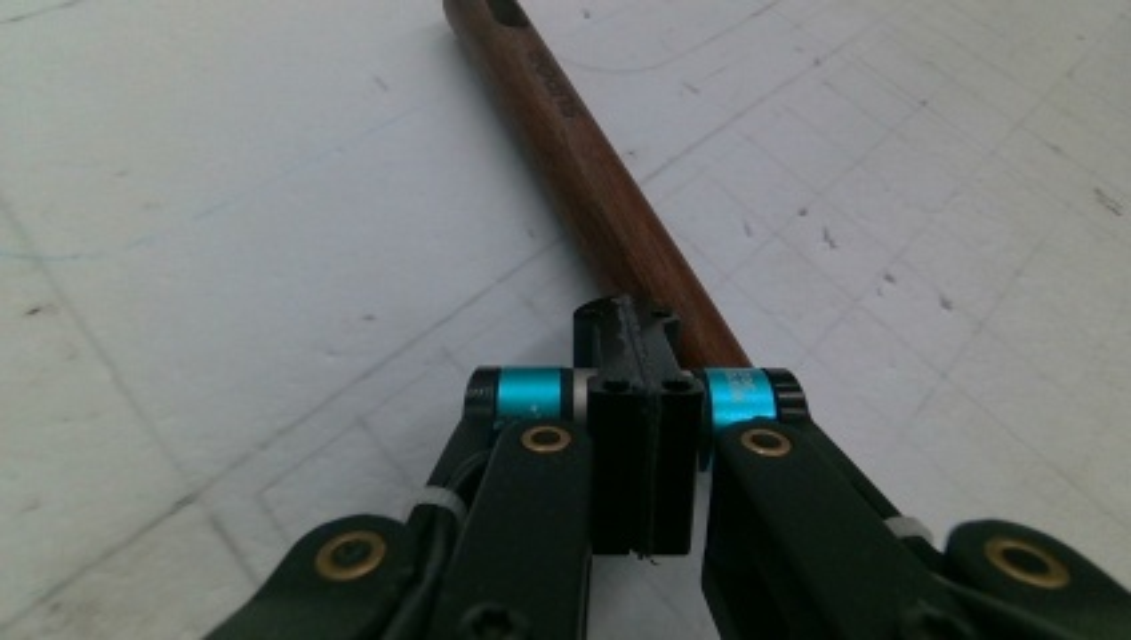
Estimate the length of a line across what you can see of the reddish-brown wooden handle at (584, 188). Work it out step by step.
True size ≈ 1.5 cm
Edge pixels: (555, 208), (622, 165)
Size in pixels = √((622 − 555)² + (208 − 165)²) = 80 px
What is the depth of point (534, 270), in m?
0.125
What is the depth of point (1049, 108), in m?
0.181
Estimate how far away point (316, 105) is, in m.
0.139
